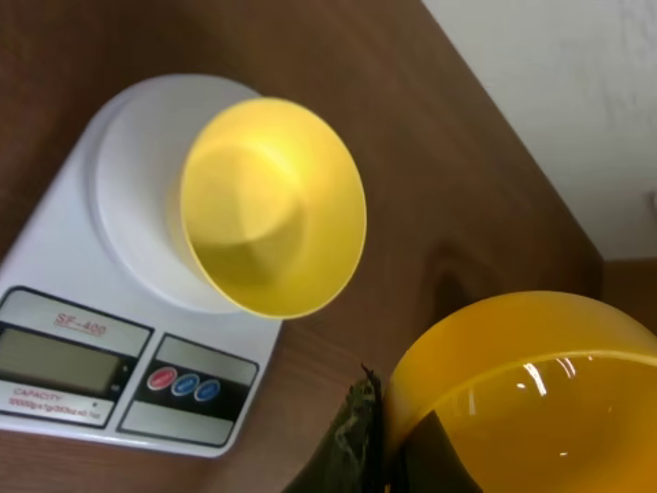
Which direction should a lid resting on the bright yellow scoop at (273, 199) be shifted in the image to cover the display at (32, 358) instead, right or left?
Left
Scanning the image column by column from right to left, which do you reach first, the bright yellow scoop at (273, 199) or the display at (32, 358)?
The bright yellow scoop
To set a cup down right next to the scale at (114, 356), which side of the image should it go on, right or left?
Left
